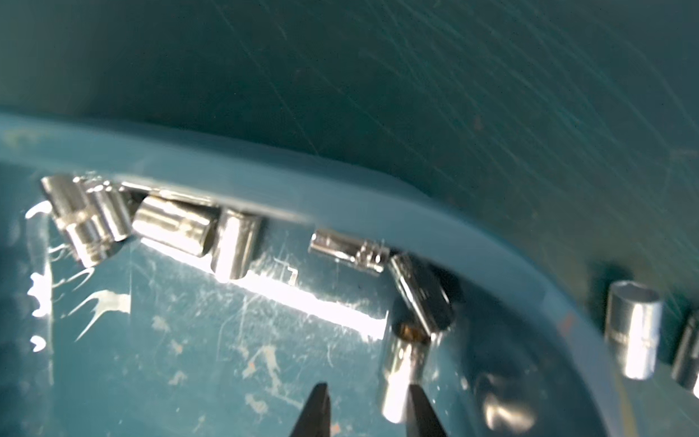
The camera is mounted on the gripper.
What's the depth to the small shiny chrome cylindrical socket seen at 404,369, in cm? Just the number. 11.3
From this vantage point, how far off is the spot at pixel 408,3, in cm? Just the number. 9.6
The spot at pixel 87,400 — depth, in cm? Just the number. 13.3
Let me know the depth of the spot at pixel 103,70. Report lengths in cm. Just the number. 10.4
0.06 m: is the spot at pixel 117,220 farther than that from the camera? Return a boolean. true
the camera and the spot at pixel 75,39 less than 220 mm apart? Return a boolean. true
